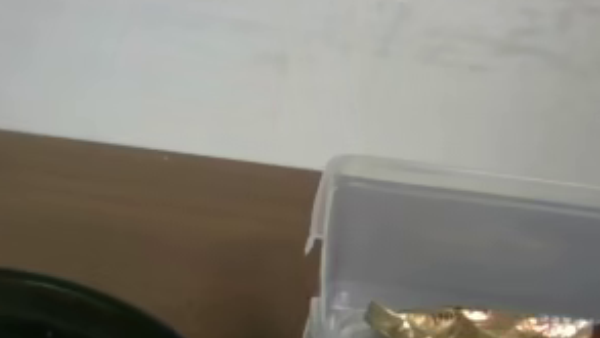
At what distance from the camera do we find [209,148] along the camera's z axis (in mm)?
638

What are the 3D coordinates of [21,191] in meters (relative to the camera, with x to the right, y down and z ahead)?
(-0.229, 0.019, 0.535)

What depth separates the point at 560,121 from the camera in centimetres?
59.4

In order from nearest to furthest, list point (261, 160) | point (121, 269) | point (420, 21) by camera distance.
point (121, 269)
point (420, 21)
point (261, 160)

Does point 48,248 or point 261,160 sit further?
point 261,160

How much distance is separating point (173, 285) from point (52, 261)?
88 millimetres

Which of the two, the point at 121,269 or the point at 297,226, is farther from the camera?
the point at 297,226

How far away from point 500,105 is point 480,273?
228 mm

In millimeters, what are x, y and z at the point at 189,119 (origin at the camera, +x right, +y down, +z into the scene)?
(-105, -45, 629)

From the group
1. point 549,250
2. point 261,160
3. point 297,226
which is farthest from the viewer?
point 261,160

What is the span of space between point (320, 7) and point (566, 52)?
20.7 cm

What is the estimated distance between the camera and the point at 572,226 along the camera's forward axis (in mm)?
394

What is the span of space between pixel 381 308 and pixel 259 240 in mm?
145

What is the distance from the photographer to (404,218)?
1.305ft

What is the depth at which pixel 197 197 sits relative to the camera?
556 mm

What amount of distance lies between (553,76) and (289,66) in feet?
0.735

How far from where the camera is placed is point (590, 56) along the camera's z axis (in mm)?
570

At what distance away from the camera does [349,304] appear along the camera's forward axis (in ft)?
1.369

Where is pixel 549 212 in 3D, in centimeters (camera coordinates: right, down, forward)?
(14.4, 2.6, 39.2)

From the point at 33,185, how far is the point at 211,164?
0.160m

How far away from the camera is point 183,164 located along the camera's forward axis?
61.5cm

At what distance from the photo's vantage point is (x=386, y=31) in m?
0.582

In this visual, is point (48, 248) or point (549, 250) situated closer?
point (549, 250)
